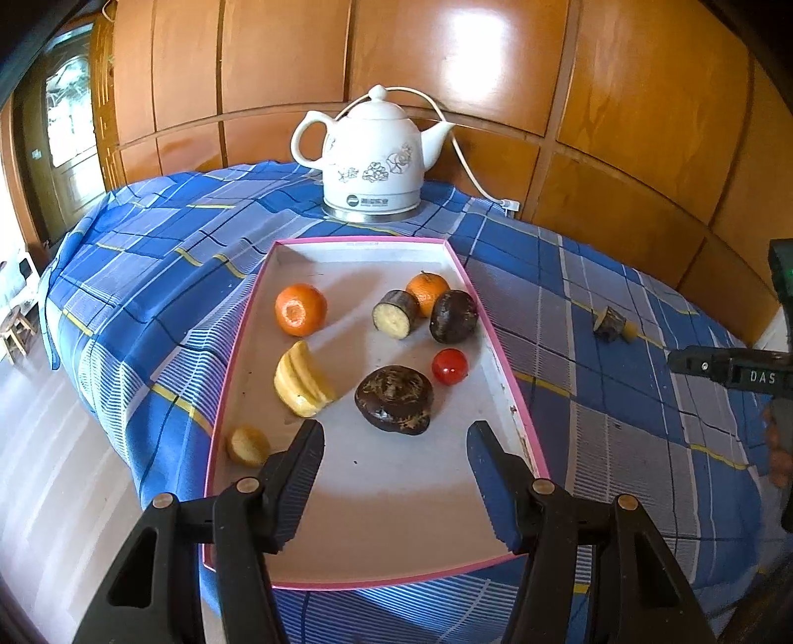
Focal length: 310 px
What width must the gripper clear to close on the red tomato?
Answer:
1.0 inches
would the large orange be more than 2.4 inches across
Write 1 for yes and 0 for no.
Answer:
0
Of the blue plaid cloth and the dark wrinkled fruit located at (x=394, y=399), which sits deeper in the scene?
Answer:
the blue plaid cloth
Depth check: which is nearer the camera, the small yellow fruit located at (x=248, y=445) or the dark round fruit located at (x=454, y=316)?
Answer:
the small yellow fruit
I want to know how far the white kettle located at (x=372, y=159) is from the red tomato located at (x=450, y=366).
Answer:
11.4 inches
